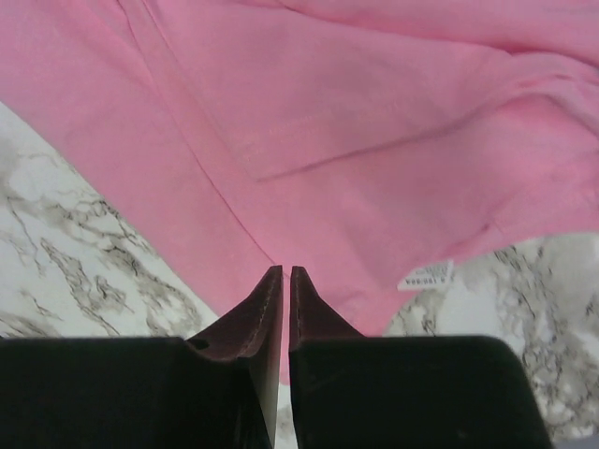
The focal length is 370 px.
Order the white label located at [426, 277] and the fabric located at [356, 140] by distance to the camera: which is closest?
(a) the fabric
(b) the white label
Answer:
a
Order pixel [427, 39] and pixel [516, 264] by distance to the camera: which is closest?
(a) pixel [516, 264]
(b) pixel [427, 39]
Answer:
b
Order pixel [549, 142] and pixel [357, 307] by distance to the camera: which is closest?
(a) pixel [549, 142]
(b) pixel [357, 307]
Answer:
a
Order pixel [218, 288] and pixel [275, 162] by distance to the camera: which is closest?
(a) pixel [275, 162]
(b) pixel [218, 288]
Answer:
a
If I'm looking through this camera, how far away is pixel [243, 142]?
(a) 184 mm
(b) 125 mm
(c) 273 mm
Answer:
a
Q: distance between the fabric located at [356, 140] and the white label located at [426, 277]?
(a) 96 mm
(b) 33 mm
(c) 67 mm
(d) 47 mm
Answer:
a
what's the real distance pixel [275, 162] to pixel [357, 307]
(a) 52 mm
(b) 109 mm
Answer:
b
